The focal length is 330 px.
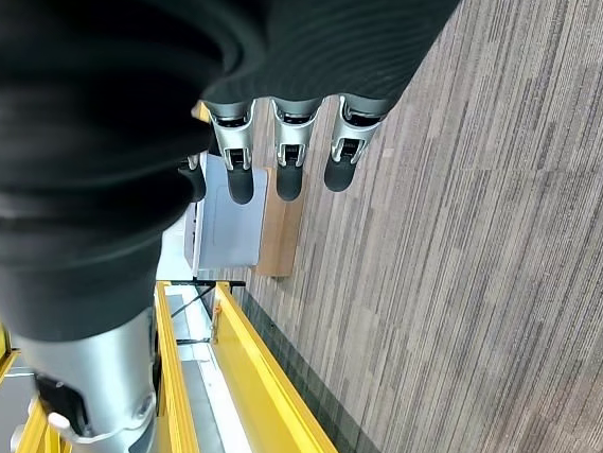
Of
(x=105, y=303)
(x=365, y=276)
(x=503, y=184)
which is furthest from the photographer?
(x=365, y=276)

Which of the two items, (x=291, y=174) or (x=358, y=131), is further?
(x=291, y=174)

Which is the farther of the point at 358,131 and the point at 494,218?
the point at 494,218

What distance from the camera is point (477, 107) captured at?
26.48 inches

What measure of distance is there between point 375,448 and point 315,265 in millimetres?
593

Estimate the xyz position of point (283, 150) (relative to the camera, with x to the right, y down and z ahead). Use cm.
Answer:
(-0.8, -3.4, 15.4)

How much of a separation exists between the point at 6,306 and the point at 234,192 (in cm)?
13.2

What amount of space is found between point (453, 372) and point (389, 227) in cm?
36.0

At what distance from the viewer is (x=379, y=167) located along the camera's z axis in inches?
36.33

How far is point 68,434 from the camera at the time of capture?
0.07 meters

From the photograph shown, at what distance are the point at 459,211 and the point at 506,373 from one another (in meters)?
0.31

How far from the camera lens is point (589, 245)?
51.0 cm

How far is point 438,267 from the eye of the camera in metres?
0.75

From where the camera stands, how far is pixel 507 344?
61.2 centimetres

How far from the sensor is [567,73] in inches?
21.25

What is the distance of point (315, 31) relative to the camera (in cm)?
6.6

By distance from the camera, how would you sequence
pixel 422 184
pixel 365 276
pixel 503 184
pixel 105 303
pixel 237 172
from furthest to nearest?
1. pixel 365 276
2. pixel 422 184
3. pixel 503 184
4. pixel 237 172
5. pixel 105 303

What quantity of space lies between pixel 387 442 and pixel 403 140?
790 mm

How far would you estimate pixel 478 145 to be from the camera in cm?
67.2

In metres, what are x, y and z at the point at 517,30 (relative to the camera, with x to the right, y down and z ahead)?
(0.361, -0.328, 0.608)

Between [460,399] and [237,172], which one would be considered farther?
[460,399]

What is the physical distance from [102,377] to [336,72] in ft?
0.28

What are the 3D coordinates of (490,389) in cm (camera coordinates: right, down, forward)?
(35.0, 30.5, 63.8)
